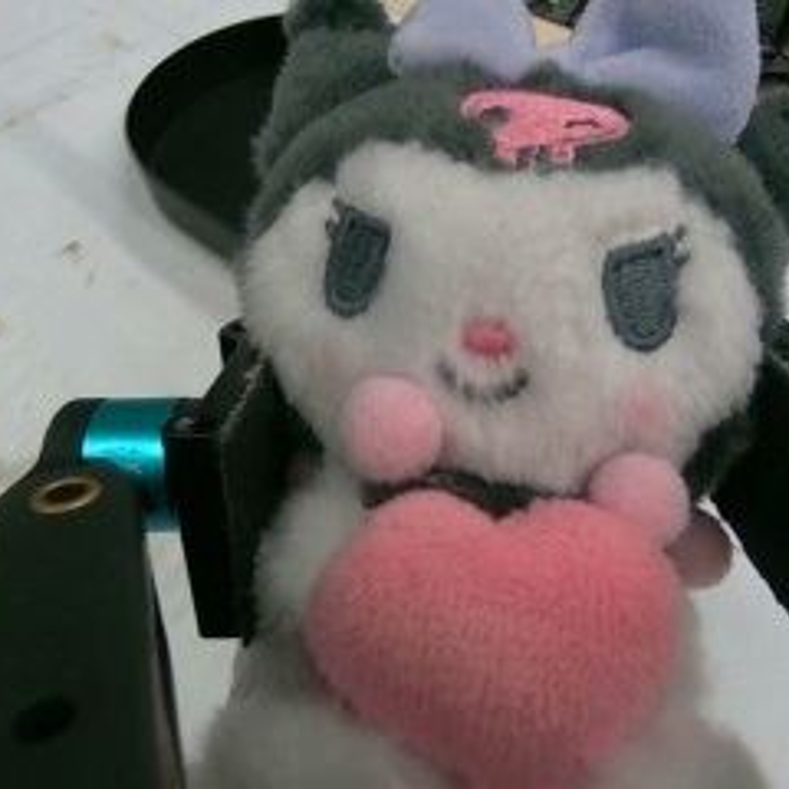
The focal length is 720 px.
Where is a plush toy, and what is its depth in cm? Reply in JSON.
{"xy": [527, 215], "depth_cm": 8.1}
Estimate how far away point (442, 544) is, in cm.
7.0
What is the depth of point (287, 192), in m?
0.091
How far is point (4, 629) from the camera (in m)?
0.055
